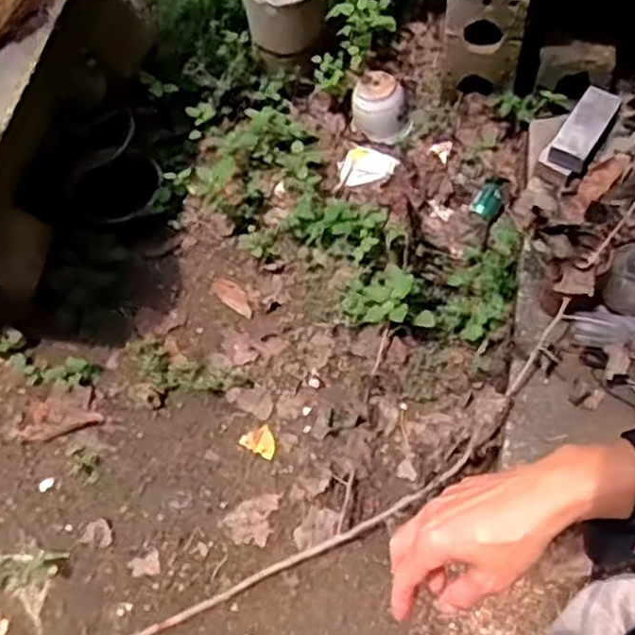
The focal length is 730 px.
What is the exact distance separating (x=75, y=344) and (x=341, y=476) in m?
0.723

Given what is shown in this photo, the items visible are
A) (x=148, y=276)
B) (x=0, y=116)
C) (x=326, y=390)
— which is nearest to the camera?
(x=0, y=116)

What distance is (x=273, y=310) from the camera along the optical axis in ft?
6.014

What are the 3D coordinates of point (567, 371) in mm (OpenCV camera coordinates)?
(490, 109, 1373)

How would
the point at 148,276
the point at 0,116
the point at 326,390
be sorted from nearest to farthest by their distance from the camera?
the point at 0,116 < the point at 326,390 < the point at 148,276

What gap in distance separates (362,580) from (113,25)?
144.3 centimetres

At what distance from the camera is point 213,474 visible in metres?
1.629

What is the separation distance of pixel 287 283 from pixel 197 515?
0.615 meters

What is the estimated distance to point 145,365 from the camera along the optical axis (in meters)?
1.771

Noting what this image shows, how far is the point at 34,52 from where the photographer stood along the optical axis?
1.515 m

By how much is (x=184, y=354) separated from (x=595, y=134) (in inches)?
44.43

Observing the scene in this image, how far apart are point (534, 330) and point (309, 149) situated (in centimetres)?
87.2

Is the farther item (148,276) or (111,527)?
(148,276)

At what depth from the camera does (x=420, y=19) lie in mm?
2264

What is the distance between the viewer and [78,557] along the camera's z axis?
1.557 metres

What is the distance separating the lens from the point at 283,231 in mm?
1895

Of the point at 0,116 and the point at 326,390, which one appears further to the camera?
the point at 326,390

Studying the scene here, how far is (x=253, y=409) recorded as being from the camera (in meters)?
1.697

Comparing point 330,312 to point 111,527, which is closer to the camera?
point 111,527

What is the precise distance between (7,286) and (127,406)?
1.202 feet

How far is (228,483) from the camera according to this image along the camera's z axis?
5.296 ft

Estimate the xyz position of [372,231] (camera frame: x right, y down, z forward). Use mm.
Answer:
(144, -207, 1806)

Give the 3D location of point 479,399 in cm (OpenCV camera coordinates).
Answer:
(30.7, 15.6, 133.5)
